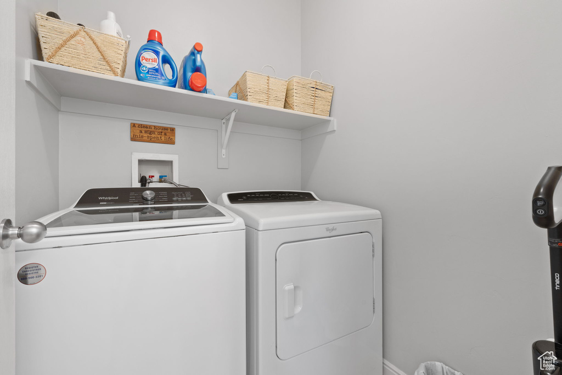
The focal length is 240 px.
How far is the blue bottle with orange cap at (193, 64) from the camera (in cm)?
133.3
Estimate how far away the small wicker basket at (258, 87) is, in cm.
157.9
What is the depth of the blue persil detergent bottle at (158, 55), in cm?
129.4
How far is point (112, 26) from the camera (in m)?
1.275
